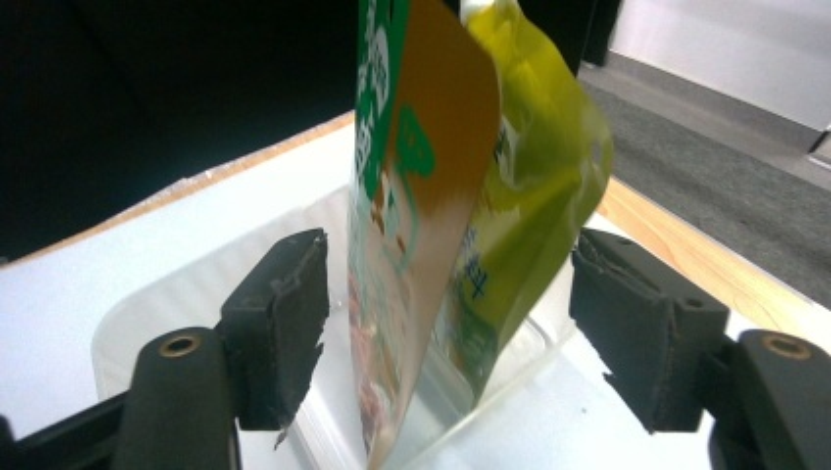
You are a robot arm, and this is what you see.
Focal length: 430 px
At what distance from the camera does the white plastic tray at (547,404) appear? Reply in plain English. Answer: 25.6 cm from the camera.
